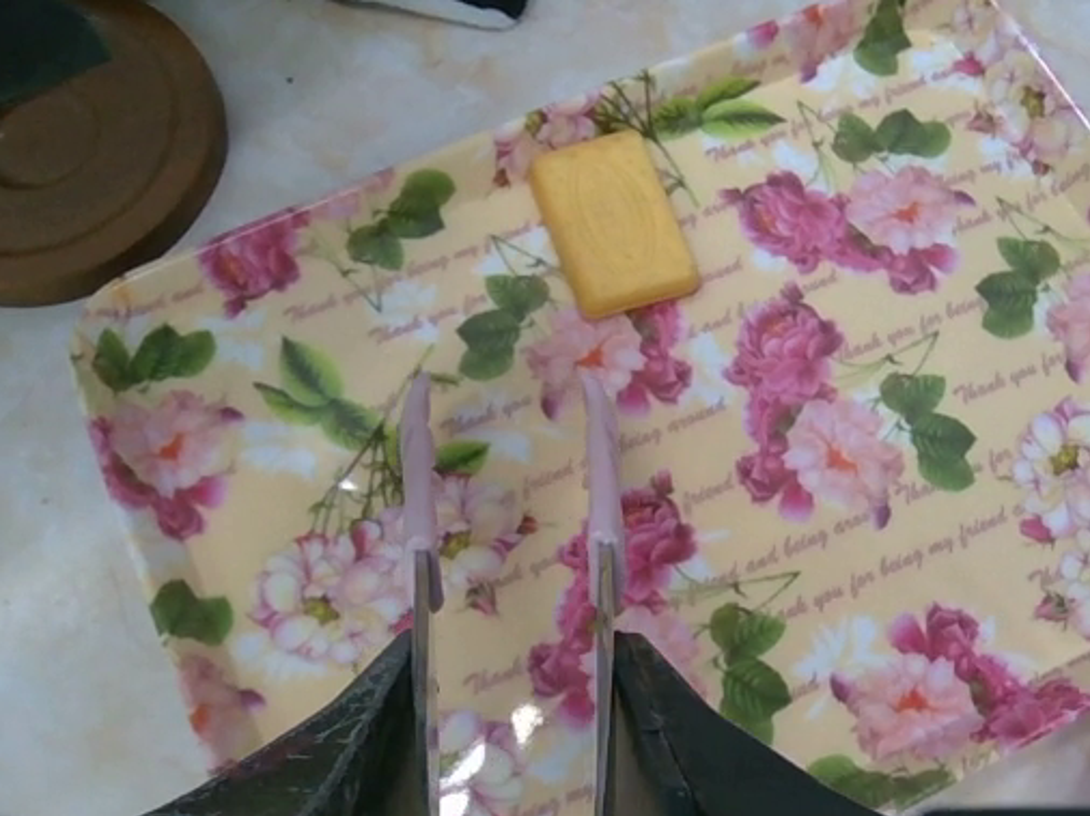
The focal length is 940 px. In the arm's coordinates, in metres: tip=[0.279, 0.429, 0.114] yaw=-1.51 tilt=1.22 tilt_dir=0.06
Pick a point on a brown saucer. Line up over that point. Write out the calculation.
Brown saucer: at (59, 192)
Where the gripper would land: (530, 729)
Offset right in the picture: about -0.140 m
Offset up in the picture: about 0.154 m
Picture right, in the arm's axes = (cos(yaw), sin(yaw)) = (cos(-1.51), sin(-1.51)) = (0.061, -0.998)
Picture up, in the arm's axes = (-sin(yaw), cos(yaw)) = (0.998, 0.061)
Move = offset right * picture right + offset up * picture up = -0.140 * (0.061, -0.998) + 0.154 * (0.998, 0.061) = (0.145, 0.149) m
New position = tip + move = (0.279, 0.429) + (0.145, 0.149) = (0.424, 0.578) m
Length of the move = sqrt(0.145^2 + 0.149^2) = 0.208 m
Already lined up (within 0.02 m)? 0.208 >= 0.02, so no
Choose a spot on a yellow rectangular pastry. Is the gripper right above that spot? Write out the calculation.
Yellow rectangular pastry: at (606, 205)
Where the gripper would land: (530, 729)
Offset right in the picture: about 0.021 m
Offset up in the picture: about 0.146 m
Picture right, in the arm's axes = (cos(yaw), sin(yaw)) = (cos(-1.51), sin(-1.51)) = (0.061, -0.998)
Picture up, in the arm's axes = (-sin(yaw), cos(yaw)) = (0.998, 0.061)
Move = offset right * picture right + offset up * picture up = 0.021 * (0.061, -0.998) + 0.146 * (0.998, 0.061) = (0.147, -0.012) m
New position = tip + move = (0.279, 0.429) + (0.147, -0.012) = (0.426, 0.417) m
Length of the move = sqrt(0.147^2 + (-0.012)^2) = 0.147 m
Lined up (within 0.02 m)? 0.147 >= 0.02, so no
